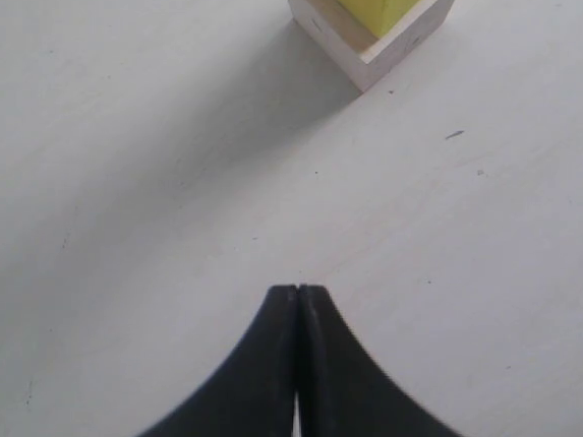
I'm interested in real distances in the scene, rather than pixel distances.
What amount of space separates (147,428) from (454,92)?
0.339m

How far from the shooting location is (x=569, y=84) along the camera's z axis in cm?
34.7

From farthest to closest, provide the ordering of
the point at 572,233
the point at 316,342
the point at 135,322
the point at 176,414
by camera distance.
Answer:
the point at 135,322 > the point at 572,233 > the point at 316,342 > the point at 176,414

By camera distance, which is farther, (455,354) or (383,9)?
(455,354)

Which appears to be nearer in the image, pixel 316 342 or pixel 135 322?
pixel 316 342

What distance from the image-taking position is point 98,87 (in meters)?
0.393

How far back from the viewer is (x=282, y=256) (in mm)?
377

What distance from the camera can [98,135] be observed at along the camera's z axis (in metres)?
0.394

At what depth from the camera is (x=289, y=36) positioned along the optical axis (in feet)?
1.222

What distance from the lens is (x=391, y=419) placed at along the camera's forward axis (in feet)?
0.222

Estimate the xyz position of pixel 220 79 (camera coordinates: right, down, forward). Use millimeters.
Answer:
(-55, -107, 380)

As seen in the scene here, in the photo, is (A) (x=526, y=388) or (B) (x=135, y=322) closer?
(A) (x=526, y=388)

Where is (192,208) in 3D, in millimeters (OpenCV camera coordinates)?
(-76, -8, 385)

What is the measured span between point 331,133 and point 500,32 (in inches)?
5.50

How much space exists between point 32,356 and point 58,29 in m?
0.258

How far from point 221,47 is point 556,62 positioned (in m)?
0.243

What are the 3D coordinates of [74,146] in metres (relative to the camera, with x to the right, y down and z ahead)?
(-0.171, -0.057, 0.397)

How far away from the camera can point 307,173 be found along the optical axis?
1.223 feet

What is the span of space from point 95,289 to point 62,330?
0.041m

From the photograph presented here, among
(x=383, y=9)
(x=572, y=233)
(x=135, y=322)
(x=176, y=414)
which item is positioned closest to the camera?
(x=176, y=414)

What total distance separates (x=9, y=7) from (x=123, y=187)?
0.576 ft

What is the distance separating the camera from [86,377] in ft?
1.308

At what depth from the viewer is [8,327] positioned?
1.332ft
